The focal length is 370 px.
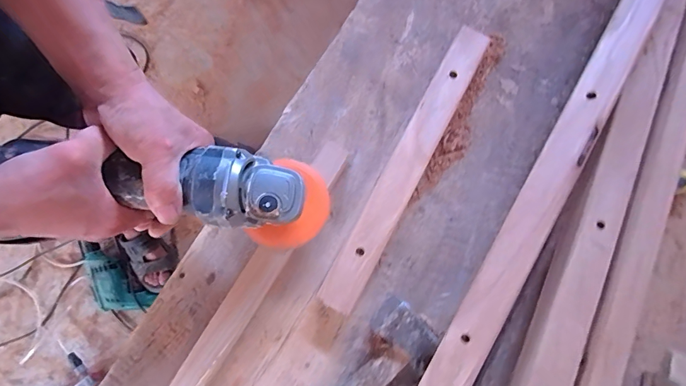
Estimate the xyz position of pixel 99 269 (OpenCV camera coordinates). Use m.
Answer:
(-0.688, 0.214, 1.039)

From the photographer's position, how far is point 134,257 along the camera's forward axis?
40.82 inches

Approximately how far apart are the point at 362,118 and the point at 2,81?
43.5 cm

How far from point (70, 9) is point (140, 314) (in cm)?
100.7

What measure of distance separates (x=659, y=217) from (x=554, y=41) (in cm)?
26.5

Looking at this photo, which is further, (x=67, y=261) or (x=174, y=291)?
(x=67, y=261)

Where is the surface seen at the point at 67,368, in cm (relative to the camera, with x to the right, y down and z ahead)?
(-78.0, 49.5, 104.1)

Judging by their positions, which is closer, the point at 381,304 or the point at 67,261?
the point at 381,304

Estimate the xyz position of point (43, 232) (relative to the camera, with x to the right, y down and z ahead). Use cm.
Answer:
(-23.6, 3.1, 29.1)

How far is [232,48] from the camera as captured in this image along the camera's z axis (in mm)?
1234

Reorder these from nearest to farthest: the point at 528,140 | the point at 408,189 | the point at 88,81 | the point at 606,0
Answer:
the point at 88,81
the point at 408,189
the point at 528,140
the point at 606,0

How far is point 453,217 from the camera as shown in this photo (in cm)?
44.1

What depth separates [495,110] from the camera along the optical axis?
1.560ft

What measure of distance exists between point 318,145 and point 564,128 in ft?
0.912

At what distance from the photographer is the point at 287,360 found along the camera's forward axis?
0.408 metres

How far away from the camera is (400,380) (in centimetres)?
40.8

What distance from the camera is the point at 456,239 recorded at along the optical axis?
1.432 ft

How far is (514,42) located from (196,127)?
1.390ft

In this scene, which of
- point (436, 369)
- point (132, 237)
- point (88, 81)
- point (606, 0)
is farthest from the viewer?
point (132, 237)

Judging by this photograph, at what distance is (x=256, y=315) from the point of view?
418mm

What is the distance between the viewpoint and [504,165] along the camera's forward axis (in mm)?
459

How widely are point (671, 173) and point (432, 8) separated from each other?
34.0 cm
